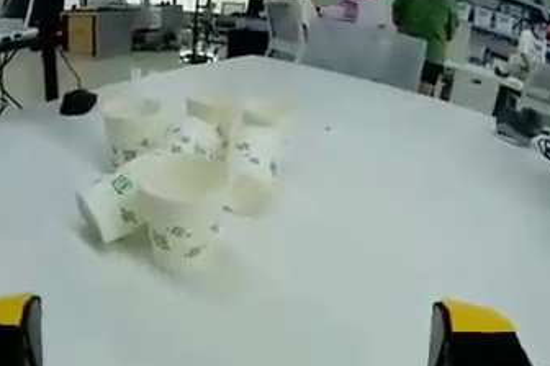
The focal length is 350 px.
> If a line-scan sensor read this frame column by column starting from the left edge, which would it capture first, the computer mouse or the cup?
the computer mouse
> Suppose a person claims the cup is closer to the lens than the computer mouse. Is that person right or wrong?
right
> If you scanned the image starting at its right edge, which would you reach last, the cup or the computer mouse?
the computer mouse
> Assuming the computer mouse and the cup were identical in real size, which would cover fewer pixels, the cup or the computer mouse?
the computer mouse
